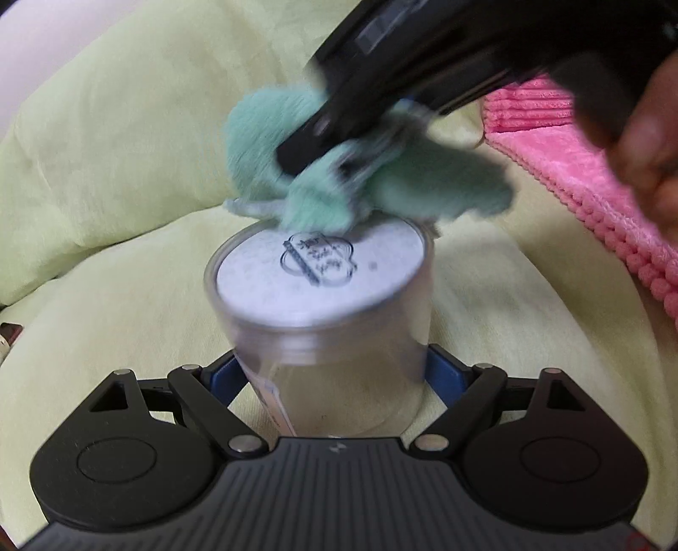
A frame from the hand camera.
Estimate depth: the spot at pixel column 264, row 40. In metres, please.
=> approx. 0.396 m
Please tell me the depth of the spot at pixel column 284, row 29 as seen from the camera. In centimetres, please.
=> approx. 38.9 cm
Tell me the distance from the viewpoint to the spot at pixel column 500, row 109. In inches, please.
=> approx. 16.8 in
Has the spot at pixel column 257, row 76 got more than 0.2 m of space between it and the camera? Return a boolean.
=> true
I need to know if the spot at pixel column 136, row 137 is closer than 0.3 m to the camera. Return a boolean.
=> false
